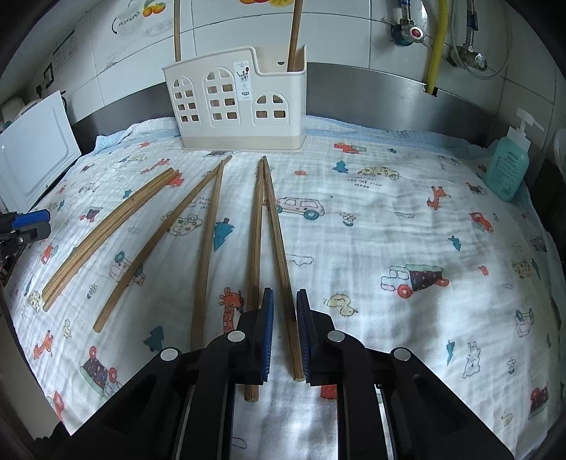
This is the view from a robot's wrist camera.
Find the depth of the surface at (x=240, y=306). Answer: ~13.3 centimetres
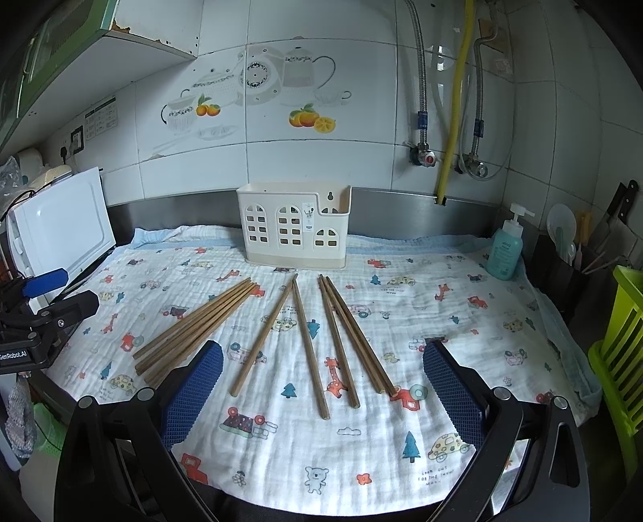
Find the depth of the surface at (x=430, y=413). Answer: ~20.9 centimetres
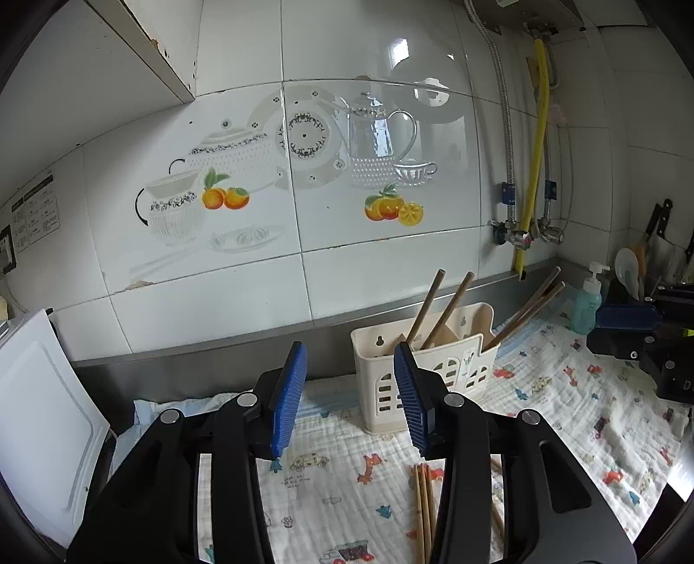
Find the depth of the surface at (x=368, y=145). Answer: ~35.2 centimetres
